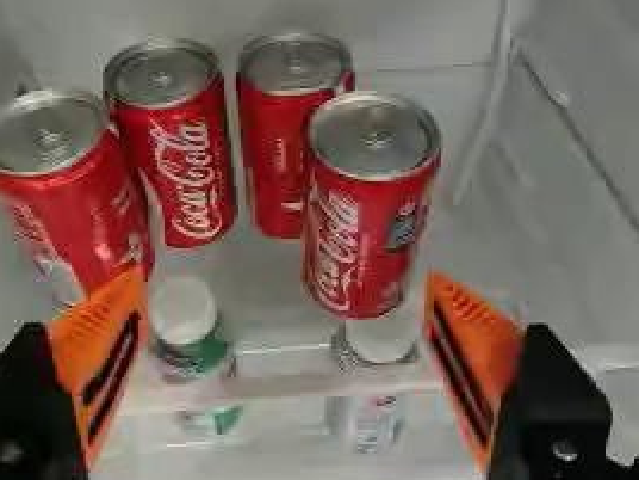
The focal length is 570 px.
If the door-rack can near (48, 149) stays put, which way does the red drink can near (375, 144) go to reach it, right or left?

left

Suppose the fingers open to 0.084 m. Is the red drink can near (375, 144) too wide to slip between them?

no

